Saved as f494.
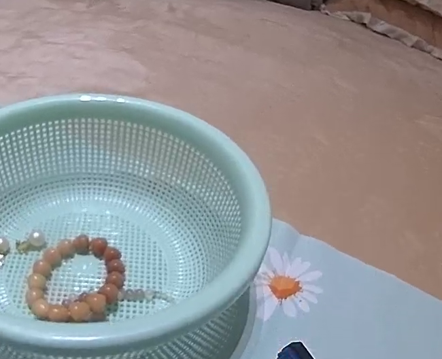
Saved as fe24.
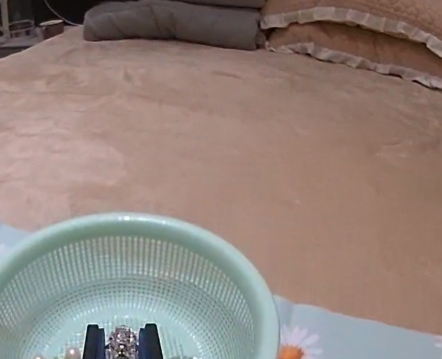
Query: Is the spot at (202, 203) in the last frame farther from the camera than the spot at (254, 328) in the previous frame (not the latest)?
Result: Yes.
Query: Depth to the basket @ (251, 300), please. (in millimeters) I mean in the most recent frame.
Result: 286
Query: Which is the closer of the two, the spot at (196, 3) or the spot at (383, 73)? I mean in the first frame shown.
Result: spot at (383, 73)
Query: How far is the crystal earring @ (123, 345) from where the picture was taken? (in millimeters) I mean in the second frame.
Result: 116
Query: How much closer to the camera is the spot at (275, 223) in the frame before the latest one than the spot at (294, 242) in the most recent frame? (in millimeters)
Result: 120
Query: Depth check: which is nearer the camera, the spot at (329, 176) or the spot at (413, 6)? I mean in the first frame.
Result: spot at (329, 176)
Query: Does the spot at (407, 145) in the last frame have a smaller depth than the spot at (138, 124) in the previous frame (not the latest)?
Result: No.
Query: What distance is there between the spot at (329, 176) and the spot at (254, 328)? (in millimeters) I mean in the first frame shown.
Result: 202
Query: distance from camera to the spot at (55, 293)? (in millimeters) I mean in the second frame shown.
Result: 322
